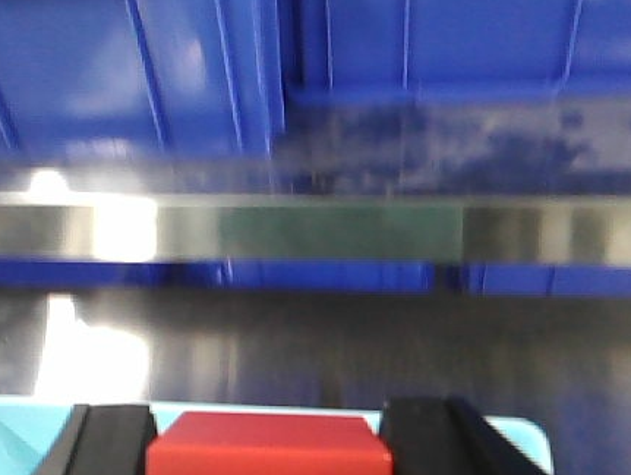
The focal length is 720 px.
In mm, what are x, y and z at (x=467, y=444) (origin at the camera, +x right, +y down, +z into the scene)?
(20, 28, 97)

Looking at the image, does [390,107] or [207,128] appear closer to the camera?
[207,128]

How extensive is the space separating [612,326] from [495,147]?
164 mm

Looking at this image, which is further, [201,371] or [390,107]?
[390,107]

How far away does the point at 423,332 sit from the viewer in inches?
22.68

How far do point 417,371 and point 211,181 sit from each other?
21.4 centimetres

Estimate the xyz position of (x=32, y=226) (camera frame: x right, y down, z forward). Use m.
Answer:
(-0.227, -0.009, 0.569)

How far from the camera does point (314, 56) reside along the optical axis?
60.8 cm

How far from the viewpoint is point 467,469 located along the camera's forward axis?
93mm

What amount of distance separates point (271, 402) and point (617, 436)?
0.766 ft

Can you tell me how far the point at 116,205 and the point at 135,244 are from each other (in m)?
0.035

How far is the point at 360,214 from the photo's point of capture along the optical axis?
53.9 cm

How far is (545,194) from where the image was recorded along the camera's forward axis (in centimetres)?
52.4

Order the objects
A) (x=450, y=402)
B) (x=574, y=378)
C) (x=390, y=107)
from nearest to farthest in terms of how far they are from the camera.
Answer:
(x=450, y=402), (x=574, y=378), (x=390, y=107)

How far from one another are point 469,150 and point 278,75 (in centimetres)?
15.8

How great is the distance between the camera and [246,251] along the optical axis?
1.843ft

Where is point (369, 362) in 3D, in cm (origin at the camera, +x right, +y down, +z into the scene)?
(4.1, 9.5, 55.0)

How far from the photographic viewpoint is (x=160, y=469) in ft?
0.314

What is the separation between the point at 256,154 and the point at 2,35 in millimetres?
207

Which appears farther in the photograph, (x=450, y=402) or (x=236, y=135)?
(x=236, y=135)

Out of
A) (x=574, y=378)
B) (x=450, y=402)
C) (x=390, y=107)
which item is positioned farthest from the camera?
(x=390, y=107)

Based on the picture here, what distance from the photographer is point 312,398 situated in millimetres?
527

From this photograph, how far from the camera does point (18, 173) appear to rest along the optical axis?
1.900 feet
